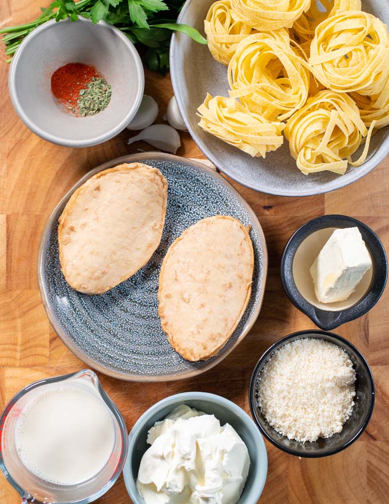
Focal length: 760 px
Report the depth value at pixel (212, 77). Tell me briefly.
About 26.8 inches.

Report the depth value at the egg pasta ribbon at (326, 133). Tell me briefly.
About 24.4 inches.

Report the depth value at the grated parmesan cheese at (307, 389). Tell me briefly.
About 26.9 inches.

Report the depth value at the blue speckled plate. Tell me briefly.
About 27.8 inches.

Report the depth value at the block of butter. Tell me briefly.
About 25.3 inches.

Report the depth value at the small grey bowl at (75, 50). Tell me briefly.
About 27.0 inches.

Find the distance between pixel (310, 274) and the black ceramic bowl at (350, 423). Tell me briefly.
Looks like 5.5 inches.

